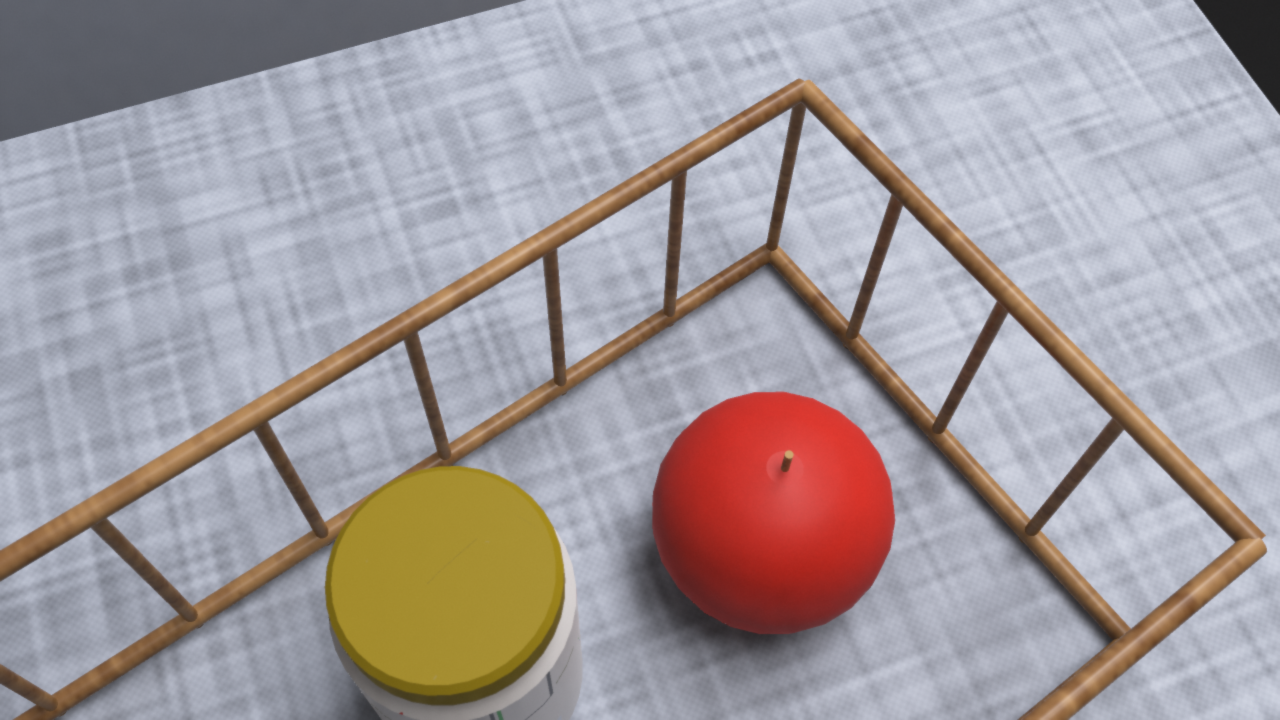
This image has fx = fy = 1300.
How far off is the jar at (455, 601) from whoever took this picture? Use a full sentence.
The distance between the lens and the jar at (455, 601) is 32.7 centimetres.
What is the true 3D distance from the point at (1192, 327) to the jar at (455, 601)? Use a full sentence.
A string stretched from the point at (1192, 327) to the jar at (455, 601) would measure 31.0 centimetres.
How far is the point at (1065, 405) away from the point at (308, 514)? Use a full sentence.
A string stretched from the point at (1065, 405) to the point at (308, 514) would measure 26.9 centimetres.
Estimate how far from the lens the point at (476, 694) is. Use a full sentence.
From the viewpoint of this photo, the point at (476, 694) is 32.3 centimetres away.
